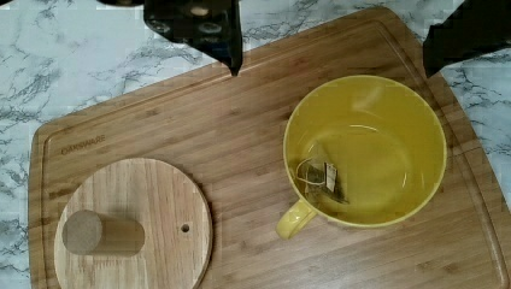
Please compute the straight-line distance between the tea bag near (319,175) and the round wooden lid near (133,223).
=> It's about 157 millimeters.
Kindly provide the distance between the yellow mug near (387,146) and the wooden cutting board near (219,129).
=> Estimated: 156 millimeters.
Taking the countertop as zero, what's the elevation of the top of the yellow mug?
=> Its top is 96 millimeters up.
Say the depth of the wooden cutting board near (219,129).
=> I'd say 364 millimeters.
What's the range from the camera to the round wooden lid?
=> I'd say 306 millimeters.
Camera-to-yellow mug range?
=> The depth is 320 millimeters.
